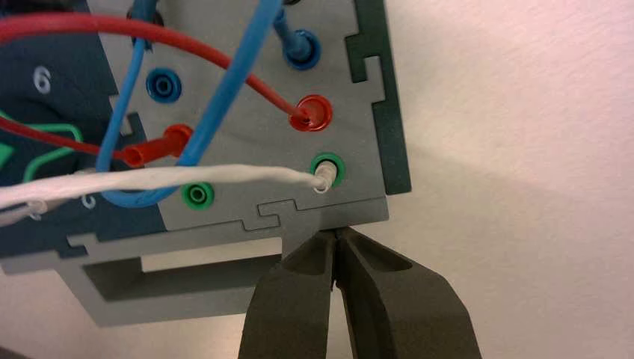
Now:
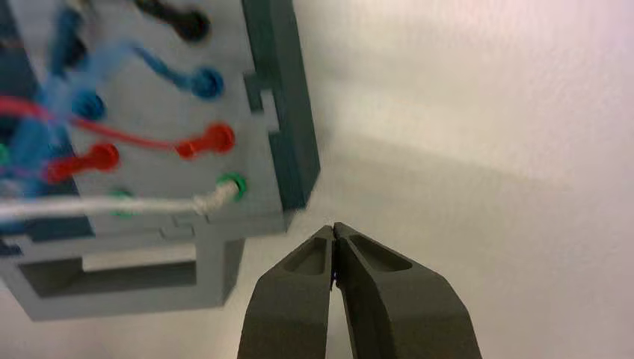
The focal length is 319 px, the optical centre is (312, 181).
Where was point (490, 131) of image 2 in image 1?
[536, 150]
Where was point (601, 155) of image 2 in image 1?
out of view
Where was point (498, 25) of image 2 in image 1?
[561, 37]
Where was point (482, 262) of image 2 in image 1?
[509, 285]
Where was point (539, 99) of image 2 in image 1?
[594, 121]
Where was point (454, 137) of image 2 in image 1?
[497, 153]
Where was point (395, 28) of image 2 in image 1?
[450, 32]
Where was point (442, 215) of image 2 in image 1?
[474, 232]
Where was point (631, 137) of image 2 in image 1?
out of view
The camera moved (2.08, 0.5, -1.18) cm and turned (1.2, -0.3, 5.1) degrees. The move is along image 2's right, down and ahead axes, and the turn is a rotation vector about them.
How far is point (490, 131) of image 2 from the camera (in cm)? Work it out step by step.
Match in image 1: (536, 150)
Lens distortion: small
Corrected for the turn = (536, 150) rotated by (-1.2, 0.3, -5.1) degrees = (535, 137)
Shift in x = 535 − 490 = 45 px
Pixels from centre = 535 − 312 = 223 px
Depth = (focal length × move right − pixels from centre × move ahead) ÷ shift = (319 × 2.08 − 223 × (-1.18)) ÷ 45 = (663.52 − (-263.14)) ÷ 45 = 926.66 ÷ 45 = 20.6 cm
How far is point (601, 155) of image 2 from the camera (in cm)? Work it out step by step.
Match in image 1: out of view, so can't triangulate
Estimated depth ≈ 20.1 cm
